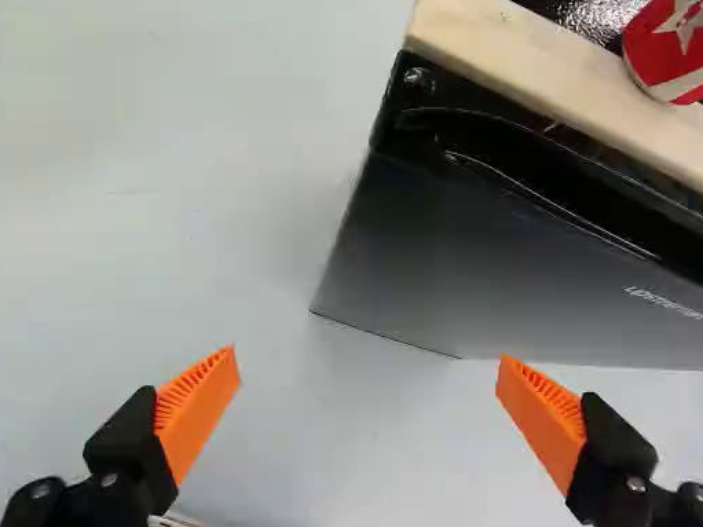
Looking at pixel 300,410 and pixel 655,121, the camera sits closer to pixel 655,121.
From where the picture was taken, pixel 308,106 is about 106.7cm away.
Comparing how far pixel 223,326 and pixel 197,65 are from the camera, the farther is pixel 197,65.
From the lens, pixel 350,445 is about 82.3cm away.
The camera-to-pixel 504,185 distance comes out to 17.7cm.
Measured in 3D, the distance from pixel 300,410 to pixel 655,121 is 85.0cm.
